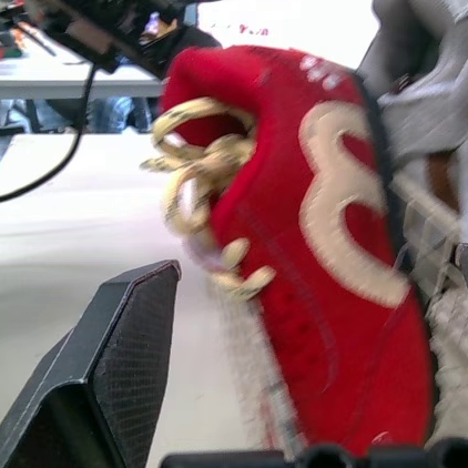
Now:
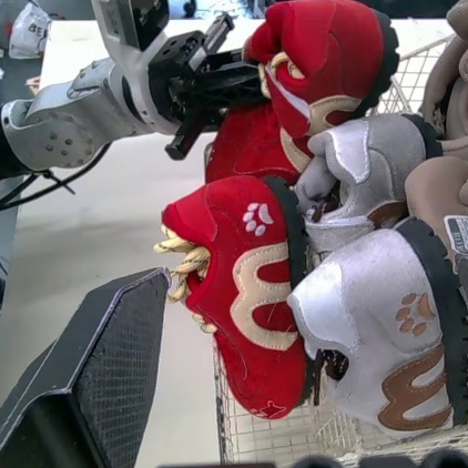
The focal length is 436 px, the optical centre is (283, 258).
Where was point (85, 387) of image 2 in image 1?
on the gripper
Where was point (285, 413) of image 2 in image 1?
hidden
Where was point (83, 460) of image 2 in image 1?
on the gripper
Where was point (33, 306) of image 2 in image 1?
out of view
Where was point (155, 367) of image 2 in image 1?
on the gripper
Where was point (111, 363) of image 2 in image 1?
on the gripper
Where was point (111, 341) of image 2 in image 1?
on the gripper
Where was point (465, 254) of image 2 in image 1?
on the gripper
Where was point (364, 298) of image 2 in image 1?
out of view
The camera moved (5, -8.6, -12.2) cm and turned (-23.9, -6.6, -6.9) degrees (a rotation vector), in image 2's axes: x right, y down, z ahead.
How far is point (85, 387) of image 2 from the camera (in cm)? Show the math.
Match in image 1: it moves with the camera, so can't triangulate
Depth by eye ≈ 6.3 cm
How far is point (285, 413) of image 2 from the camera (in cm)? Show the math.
Match in image 1: hidden, so can't triangulate
Depth by eye ≈ 27.3 cm
